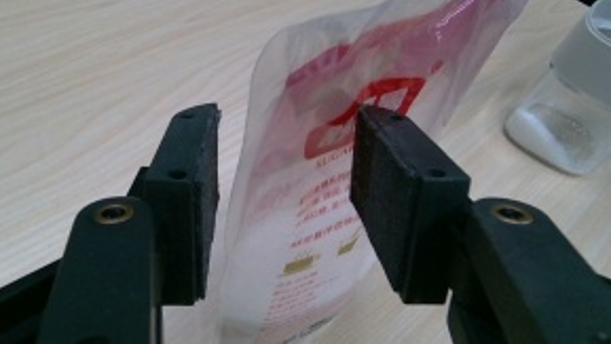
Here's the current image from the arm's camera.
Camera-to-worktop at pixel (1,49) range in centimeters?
32.2
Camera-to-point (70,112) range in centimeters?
30.2
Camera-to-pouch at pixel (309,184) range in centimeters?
13.2
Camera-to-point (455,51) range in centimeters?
12.6
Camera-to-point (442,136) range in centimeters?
36.6
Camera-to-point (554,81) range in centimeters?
34.3
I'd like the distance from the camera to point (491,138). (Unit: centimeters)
37.8
